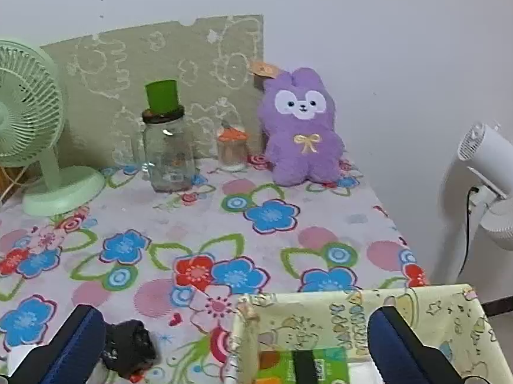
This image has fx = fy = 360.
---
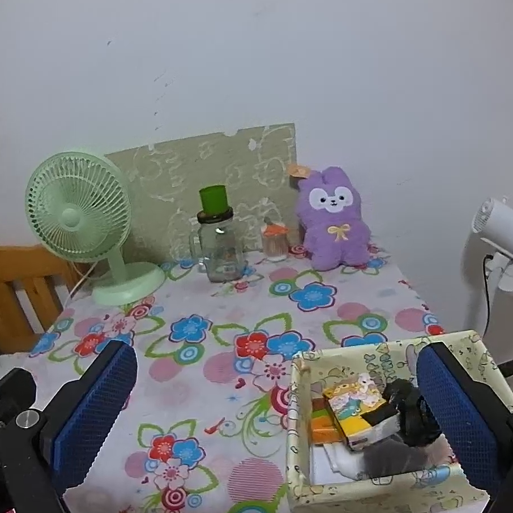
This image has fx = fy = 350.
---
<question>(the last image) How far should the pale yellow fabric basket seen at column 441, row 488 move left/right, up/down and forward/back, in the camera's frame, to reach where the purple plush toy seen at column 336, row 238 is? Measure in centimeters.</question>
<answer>left: 0.4 centimetres, up: 19.6 centimetres and forward: 48.2 centimetres</answer>
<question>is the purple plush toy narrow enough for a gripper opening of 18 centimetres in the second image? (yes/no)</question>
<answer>yes</answer>
